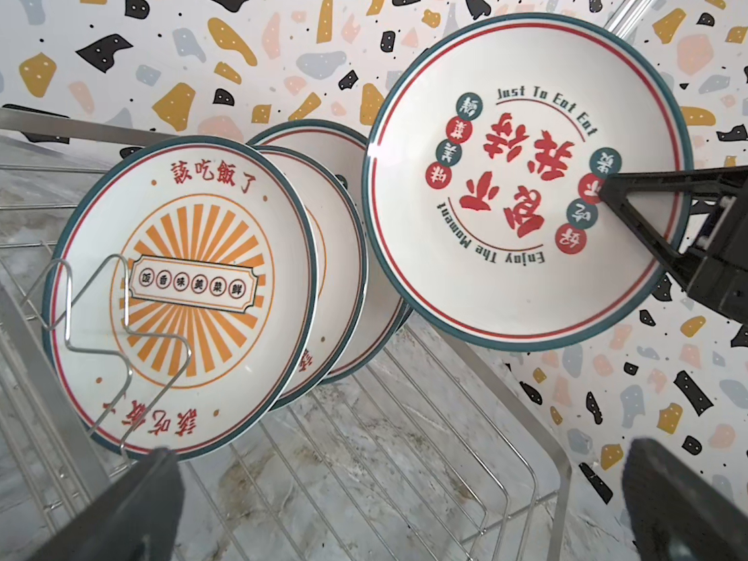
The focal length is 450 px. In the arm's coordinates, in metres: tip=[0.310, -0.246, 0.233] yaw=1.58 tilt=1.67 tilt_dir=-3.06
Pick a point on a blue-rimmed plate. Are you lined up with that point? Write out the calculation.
Blue-rimmed plate: at (528, 108)
Spot straight below the gripper: below the picture
Error right in the picture ~ 0.048 m
Error up in the picture ~ 0.234 m
Picture right, in the arm's axes = (cos(yaw), sin(yaw)) = (cos(1.58), sin(1.58)) = (-0.009, 1.000)
Picture up, in the arm's axes = (-sin(yaw), cos(yaw)) = (-1.000, -0.009)
Move = error right * picture right + error up * picture up = 0.048 * (-0.009, 1.000) + 0.234 * (-1.000, -0.009) = (-0.234, 0.046) m
New position = tip + move = (0.310, -0.246) + (-0.234, 0.046) = (0.076, -0.200) m
Distance to move = sqrt((-0.234)**2 + 0.046**2) = 0.238 m
Lined up (within 0.02 m)? 0.238 >= 0.02, so no
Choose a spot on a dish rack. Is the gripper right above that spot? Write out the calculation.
Dish rack: at (398, 487)
Spot straight below the gripper: below the picture
Error right in the picture ~ 0.155 m
Error up in the picture ~ 0.230 m
Picture right, in the arm's axes = (cos(yaw), sin(yaw)) = (cos(1.58), sin(1.58)) = (-0.009, 1.000)
Picture up, in the arm's axes = (-sin(yaw), cos(yaw)) = (-1.000, -0.009)
Move = error right * picture right + error up * picture up = 0.155 * (-0.009, 1.000) + 0.230 * (-1.000, -0.009) = (-0.231, 0.153) m
New position = tip + move = (0.310, -0.246) + (-0.231, 0.153) = (0.079, -0.093) m
Distance to move = sqrt((-0.231)**2 + 0.153**2) = 0.277 m
Lined up (within 0.02 m)? 0.277 >= 0.02, so no
